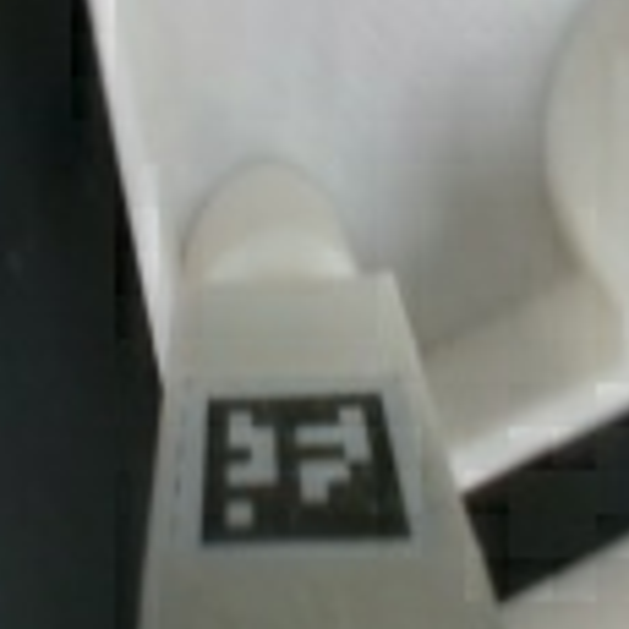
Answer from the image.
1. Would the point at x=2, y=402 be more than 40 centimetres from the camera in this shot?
No.
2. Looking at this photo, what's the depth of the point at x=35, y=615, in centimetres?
Around 16.1 centimetres.
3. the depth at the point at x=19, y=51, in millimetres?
The point at x=19, y=51 sits about 143 millimetres away.
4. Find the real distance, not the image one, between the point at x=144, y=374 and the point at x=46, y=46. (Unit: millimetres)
About 37 millimetres, straight-line.
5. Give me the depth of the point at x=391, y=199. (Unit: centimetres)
Depth: 15.5 centimetres.
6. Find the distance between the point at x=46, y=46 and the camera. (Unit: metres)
Roughly 0.143 metres.
